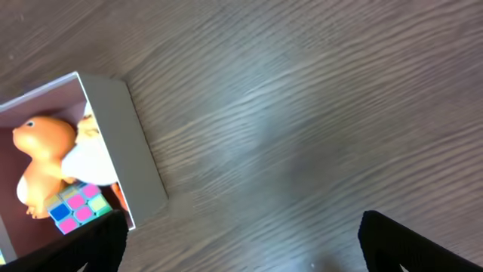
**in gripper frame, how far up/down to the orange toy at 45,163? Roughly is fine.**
Down: 10 centimetres.

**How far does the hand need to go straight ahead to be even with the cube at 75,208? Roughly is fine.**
Roughly 18 centimetres.

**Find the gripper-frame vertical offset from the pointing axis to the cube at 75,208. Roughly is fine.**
Down: 15 centimetres.

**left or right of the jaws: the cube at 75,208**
Left.

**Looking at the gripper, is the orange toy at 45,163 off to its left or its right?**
Left.

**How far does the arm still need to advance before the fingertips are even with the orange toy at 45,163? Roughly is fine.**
Roughly 21 centimetres.

